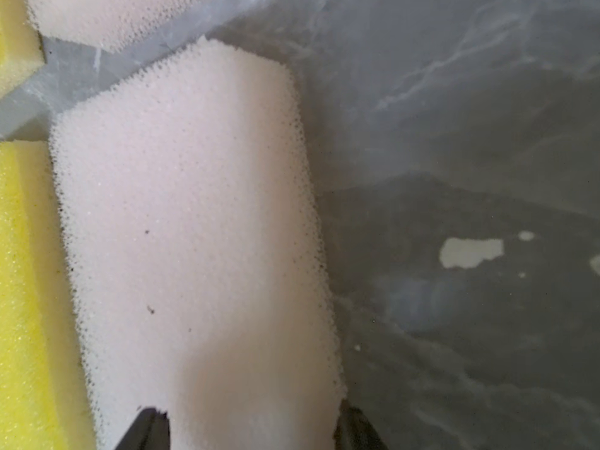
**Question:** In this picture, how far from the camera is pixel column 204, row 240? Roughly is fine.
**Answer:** 4 in

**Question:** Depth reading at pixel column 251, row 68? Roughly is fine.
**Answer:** 4 in

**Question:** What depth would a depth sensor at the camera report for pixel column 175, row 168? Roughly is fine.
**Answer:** 4 in

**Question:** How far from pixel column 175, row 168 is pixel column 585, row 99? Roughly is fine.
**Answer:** 3 in

